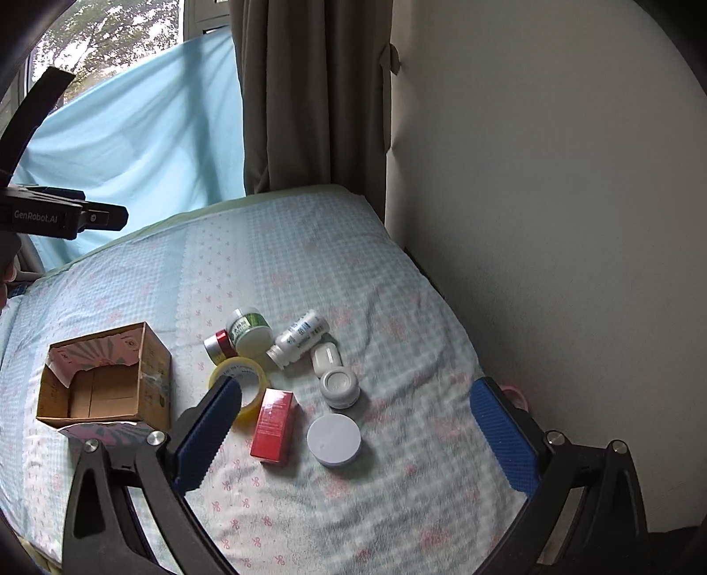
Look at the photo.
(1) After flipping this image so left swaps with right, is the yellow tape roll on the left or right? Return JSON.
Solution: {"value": "right"}
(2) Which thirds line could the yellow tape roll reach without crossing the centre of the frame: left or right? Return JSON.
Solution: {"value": "left"}
